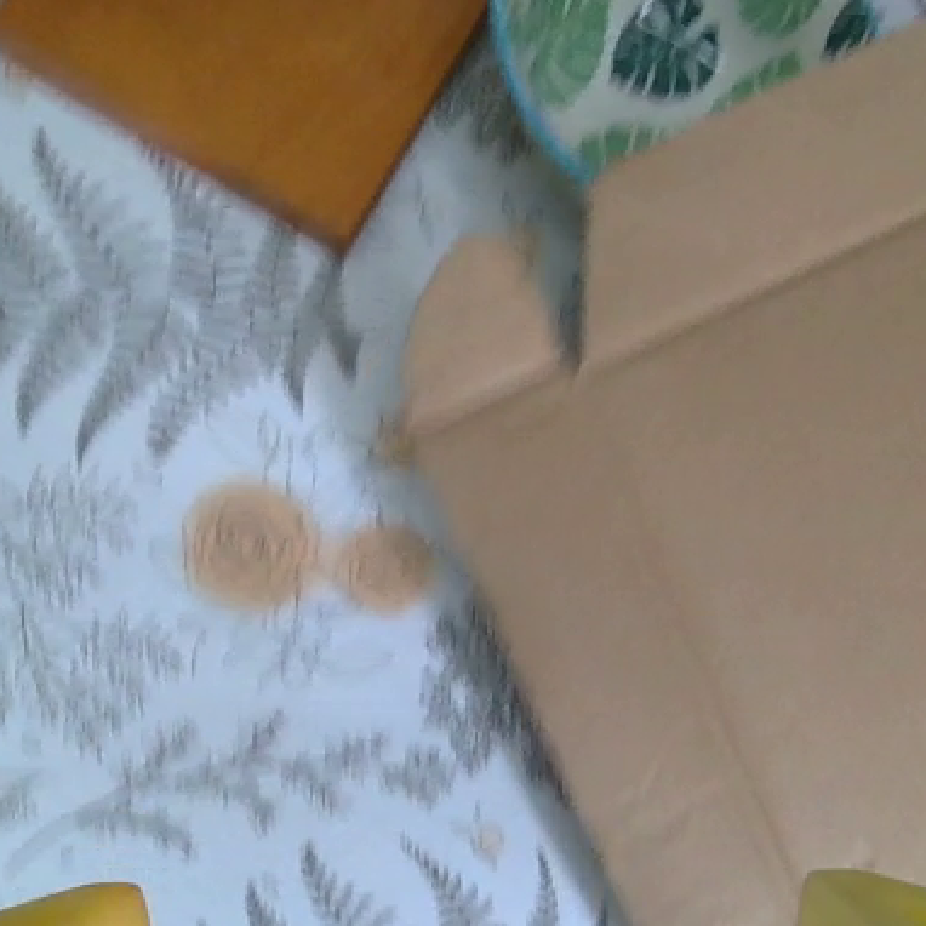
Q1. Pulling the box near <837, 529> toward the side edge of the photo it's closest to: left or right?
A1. Right

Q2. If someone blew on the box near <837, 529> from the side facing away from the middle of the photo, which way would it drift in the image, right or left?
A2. Left

